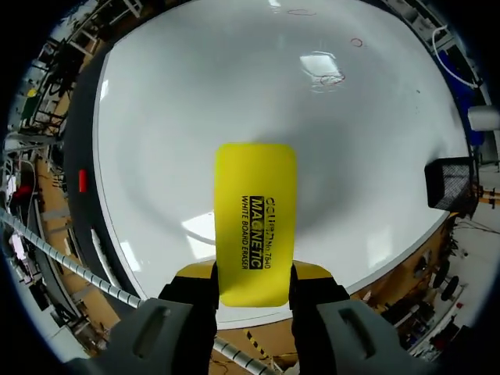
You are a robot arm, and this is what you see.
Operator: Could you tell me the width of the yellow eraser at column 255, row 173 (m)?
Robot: 0.043 meters.
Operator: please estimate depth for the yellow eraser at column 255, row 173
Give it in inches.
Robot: 3.5 inches.
